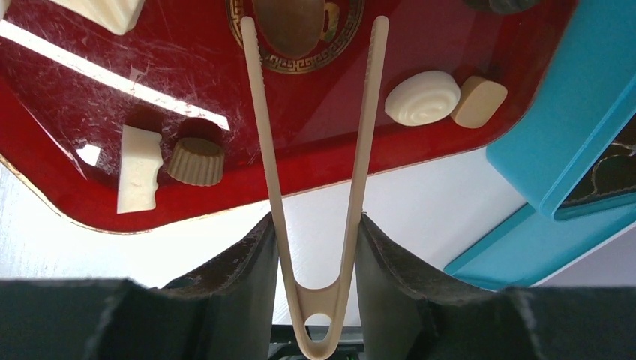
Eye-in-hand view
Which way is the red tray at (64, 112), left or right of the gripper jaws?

left

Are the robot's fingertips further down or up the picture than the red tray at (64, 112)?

down

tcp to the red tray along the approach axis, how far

2.2 cm

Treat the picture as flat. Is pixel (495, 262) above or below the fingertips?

below

